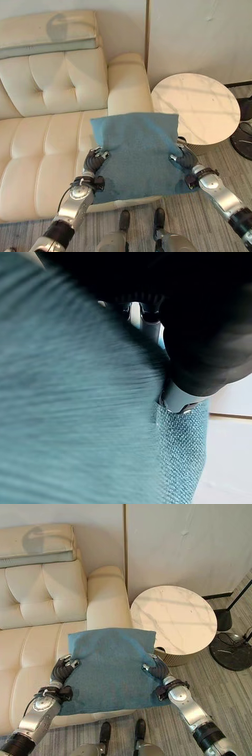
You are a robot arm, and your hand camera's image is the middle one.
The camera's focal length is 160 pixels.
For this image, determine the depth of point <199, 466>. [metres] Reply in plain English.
The range from the camera to point <199, 466> is 0.147 m.
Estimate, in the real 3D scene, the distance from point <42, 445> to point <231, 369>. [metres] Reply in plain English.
The distance from point <42, 445> to point <231, 369> is 0.080 m.
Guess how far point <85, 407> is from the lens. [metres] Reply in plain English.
The distance between the camera and point <85, 407> comes out to 0.083 m.
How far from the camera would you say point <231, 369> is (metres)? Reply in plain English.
The distance between the camera and point <231, 369> comes out to 0.065 m.
